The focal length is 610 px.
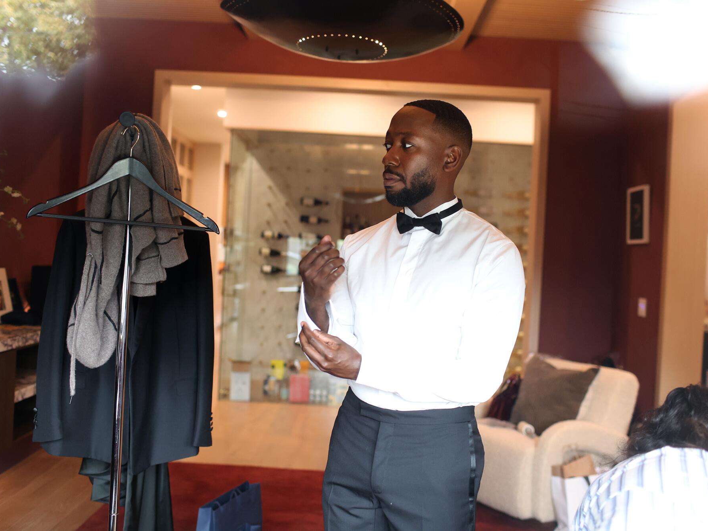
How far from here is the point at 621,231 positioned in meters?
4.69

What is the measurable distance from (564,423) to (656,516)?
2.18 meters

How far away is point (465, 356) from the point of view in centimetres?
138

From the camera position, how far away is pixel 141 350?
2.16 meters

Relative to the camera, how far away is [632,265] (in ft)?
14.7

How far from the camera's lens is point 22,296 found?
13.0ft

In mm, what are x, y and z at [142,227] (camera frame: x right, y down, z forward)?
(-667, -119, 1942)

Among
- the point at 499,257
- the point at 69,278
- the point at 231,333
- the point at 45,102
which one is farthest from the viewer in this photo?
the point at 231,333

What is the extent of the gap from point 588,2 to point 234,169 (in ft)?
11.7

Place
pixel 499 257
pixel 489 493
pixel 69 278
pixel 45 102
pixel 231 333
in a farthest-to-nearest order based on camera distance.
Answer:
pixel 231 333 > pixel 45 102 > pixel 489 493 > pixel 69 278 > pixel 499 257

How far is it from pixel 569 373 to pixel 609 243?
1608 millimetres

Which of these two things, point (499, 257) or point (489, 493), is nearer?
point (499, 257)

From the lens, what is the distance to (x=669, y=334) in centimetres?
404

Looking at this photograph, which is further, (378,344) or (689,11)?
(689,11)

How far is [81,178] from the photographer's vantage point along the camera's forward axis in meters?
4.58

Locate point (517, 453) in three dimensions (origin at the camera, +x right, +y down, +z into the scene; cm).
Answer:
(86, 98, 319)

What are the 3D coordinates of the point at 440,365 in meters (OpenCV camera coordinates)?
(0.19, 0.22, 1.37)

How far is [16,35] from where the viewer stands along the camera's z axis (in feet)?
10.9

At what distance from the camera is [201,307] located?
224 centimetres

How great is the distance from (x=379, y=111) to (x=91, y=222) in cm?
442

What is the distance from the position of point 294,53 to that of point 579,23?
6.78 feet

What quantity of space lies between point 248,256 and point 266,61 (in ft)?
7.09

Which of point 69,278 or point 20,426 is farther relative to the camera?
point 20,426
